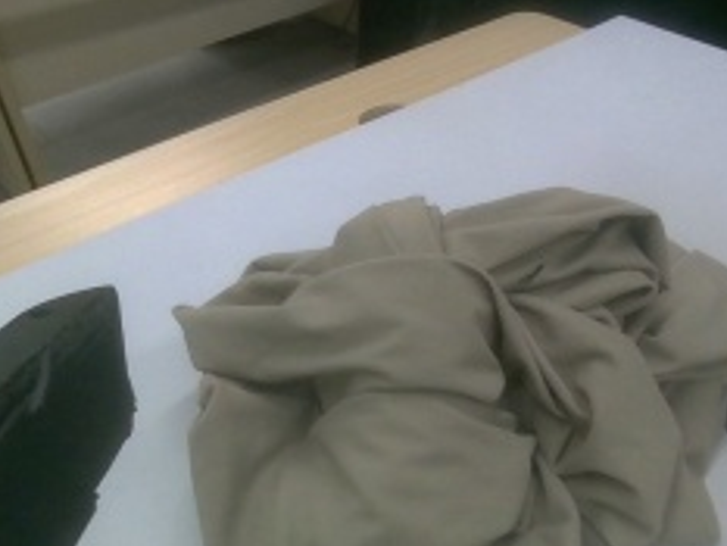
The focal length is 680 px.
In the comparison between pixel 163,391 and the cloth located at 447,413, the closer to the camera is the cloth located at 447,413.
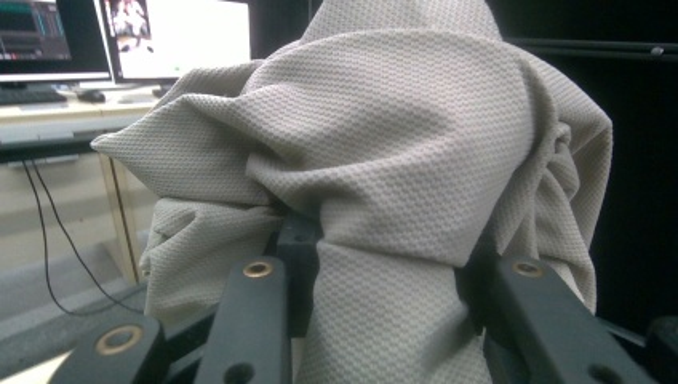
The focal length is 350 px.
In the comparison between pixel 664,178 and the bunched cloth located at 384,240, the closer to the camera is the bunched cloth located at 384,240.
